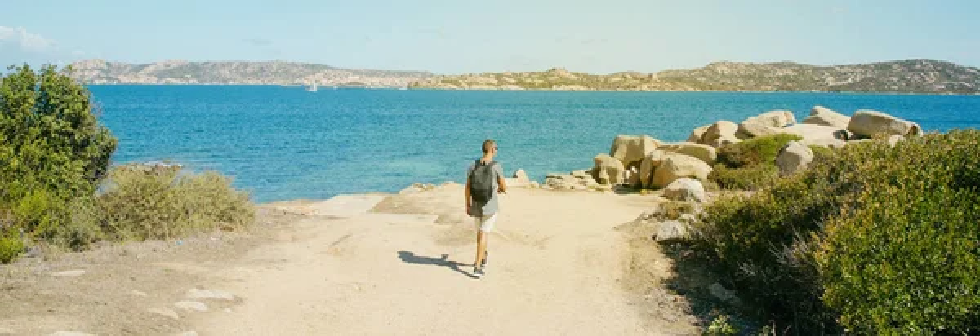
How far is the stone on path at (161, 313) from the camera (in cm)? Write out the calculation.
Edges: (147, 309), (179, 317)
Actual span ≈ 37.6 cm
Span in pixels = √((179 − 147)² + (317 − 309)²) = 33 px
Focal length ≈ 690 px
Depth = focal length × actual span / span in pixels = 690 × 37.6 / 33 = 786.2 cm
